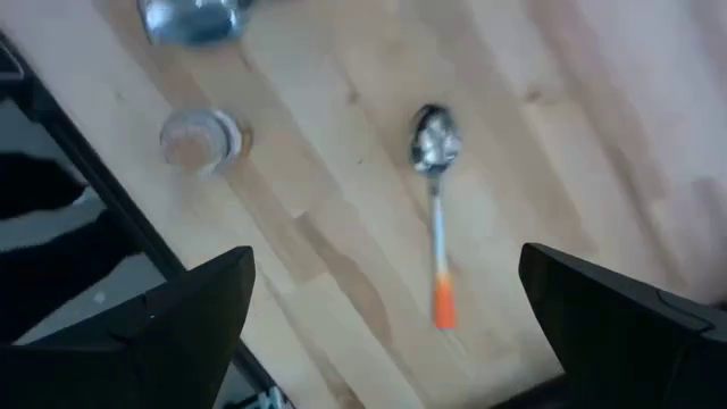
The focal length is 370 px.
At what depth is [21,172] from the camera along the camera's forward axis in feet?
0.94

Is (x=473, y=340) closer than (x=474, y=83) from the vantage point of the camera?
No

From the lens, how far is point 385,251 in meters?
0.29

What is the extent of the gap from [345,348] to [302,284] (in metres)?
0.07

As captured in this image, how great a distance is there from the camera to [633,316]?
0.228 feet

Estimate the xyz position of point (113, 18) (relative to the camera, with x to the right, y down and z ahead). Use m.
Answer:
(-0.174, -0.128, 0.256)

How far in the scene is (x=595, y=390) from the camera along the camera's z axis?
80 millimetres

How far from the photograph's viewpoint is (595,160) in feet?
0.85

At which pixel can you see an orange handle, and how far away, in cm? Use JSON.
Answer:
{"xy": [443, 302], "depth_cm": 29.5}

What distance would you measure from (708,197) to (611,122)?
0.299 feet

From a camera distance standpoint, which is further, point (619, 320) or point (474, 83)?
point (474, 83)

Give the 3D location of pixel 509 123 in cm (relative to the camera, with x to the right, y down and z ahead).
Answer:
(10.3, -5.5, 25.8)

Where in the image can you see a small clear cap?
(201,139)

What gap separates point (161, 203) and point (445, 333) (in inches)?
9.80

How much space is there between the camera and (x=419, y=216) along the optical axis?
0.28 meters

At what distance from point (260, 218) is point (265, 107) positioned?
0.276 ft

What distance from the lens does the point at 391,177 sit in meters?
0.27

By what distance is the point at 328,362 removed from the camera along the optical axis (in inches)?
12.44

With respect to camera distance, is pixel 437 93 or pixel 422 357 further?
pixel 422 357
